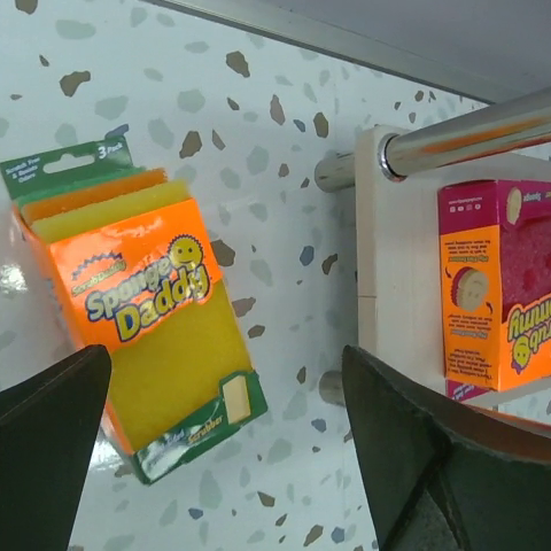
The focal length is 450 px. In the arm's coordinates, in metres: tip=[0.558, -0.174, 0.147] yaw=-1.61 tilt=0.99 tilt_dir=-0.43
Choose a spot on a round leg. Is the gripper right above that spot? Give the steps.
Round leg: at (494, 119)
Where the gripper would land: (160, 339)
Offset right in the picture ≈ 0.145 m
Offset up in the picture ≈ 0.107 m
Picture right, in the arm's axes = (cos(yaw), sin(yaw)) = (cos(-1.61), sin(-1.61)) = (-0.039, -0.999)
Picture up, in the arm's axes = (-sin(yaw), cos(yaw)) = (0.999, -0.039)
Move = offset right × picture right + offset up × picture up = 0.145 × (-0.039, -0.999) + 0.107 × (0.999, -0.039) = (0.101, -0.149) m
Goal = tip + move = (0.558, -0.174) + (0.101, -0.149) = (0.659, -0.323) m
Distance to move = √(0.101² + (-0.149)²) = 0.180 m
Lined up (within 0.02 m)? 0.180 ≥ 0.02, so no
